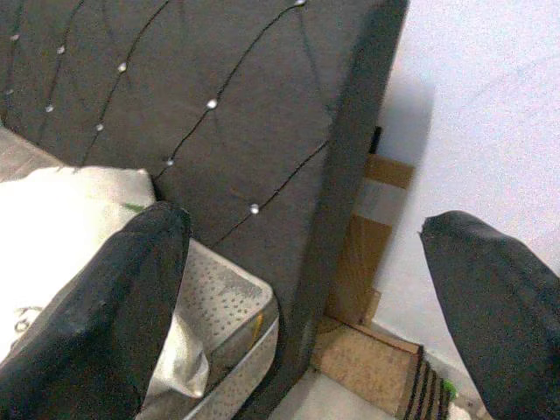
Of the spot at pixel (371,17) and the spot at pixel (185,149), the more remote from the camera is the spot at pixel (185,149).
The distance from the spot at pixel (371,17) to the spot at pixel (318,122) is six inches.
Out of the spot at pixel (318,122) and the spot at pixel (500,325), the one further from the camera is the spot at pixel (318,122).
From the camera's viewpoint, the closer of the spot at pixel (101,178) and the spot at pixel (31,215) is the spot at pixel (31,215).
